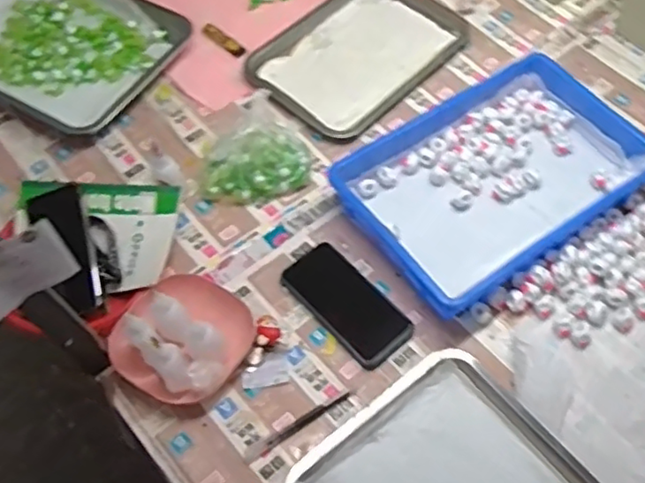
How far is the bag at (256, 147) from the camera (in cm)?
82.6
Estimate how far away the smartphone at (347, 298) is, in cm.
75.3
